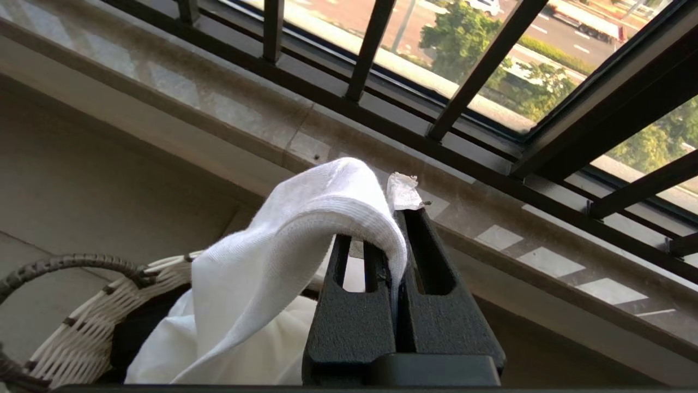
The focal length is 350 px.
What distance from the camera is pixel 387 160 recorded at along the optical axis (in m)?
0.60

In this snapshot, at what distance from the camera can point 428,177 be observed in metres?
0.61

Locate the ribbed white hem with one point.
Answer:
(354, 213)

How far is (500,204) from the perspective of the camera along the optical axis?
60.5 cm

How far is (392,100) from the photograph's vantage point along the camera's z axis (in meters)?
0.57

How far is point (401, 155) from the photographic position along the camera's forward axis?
613 mm
